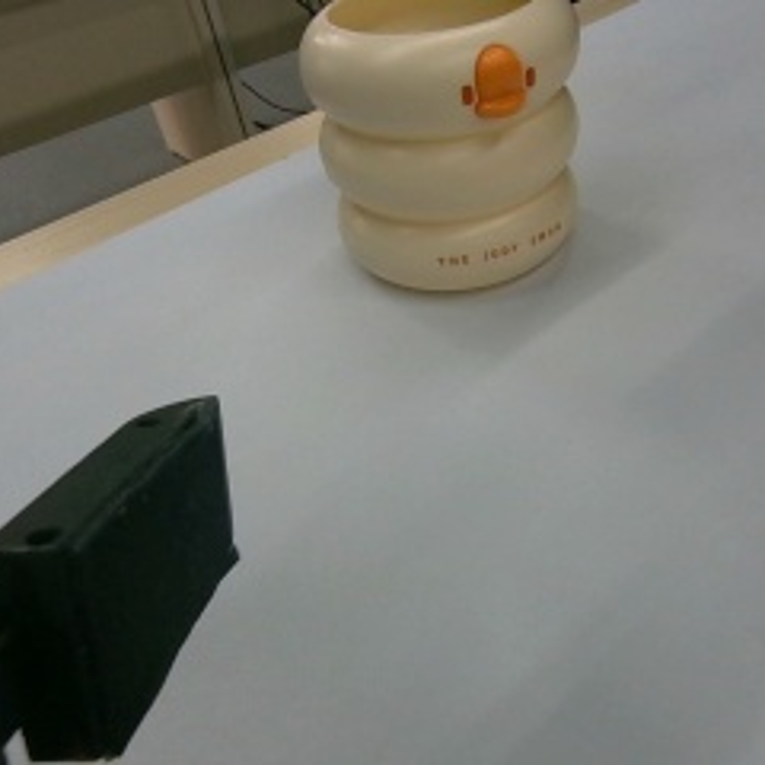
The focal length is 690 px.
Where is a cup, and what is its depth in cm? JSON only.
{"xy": [435, 74], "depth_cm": 22.0}
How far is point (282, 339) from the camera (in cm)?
27.8
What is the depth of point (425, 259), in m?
0.267
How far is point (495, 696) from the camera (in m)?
0.168
